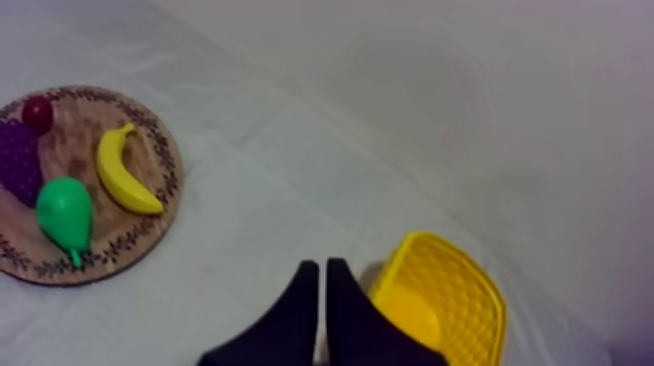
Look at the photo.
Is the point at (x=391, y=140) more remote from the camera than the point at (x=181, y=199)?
Yes
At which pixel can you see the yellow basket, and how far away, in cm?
(x=466, y=293), 43.6 cm
